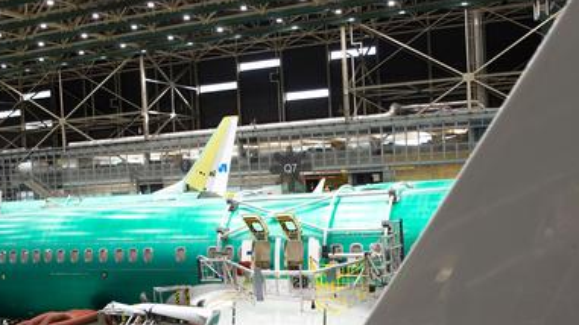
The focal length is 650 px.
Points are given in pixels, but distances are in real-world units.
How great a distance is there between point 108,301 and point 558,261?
16577 millimetres

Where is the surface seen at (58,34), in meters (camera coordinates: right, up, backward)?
(-13.50, 7.48, -37.79)

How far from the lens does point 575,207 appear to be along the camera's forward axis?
302 centimetres

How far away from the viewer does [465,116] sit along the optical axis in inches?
1473

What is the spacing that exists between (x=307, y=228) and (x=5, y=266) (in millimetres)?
10666

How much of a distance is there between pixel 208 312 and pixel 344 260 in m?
3.65

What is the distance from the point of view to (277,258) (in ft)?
46.5

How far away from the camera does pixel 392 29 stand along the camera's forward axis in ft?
160

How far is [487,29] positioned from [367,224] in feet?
116

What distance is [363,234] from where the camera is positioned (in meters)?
14.2

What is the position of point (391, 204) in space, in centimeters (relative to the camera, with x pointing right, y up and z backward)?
(233, -96, -1480)

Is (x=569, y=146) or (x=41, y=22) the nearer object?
(x=569, y=146)

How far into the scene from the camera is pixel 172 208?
17.6 m

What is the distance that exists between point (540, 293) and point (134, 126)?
185 feet

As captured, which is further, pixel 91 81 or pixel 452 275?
pixel 91 81

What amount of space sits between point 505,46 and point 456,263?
45.9 meters

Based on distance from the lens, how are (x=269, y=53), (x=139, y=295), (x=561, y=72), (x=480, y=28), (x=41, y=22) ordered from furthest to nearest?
(x=269, y=53) > (x=480, y=28) > (x=41, y=22) > (x=139, y=295) > (x=561, y=72)

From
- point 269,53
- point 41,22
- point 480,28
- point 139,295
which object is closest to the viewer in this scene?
point 139,295

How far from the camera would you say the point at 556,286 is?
308 cm

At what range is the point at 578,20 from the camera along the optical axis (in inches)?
110

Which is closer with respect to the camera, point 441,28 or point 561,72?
point 561,72

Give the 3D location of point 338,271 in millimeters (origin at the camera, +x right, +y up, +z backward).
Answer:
(963, -2159, -12741)

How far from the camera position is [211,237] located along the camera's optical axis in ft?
53.2
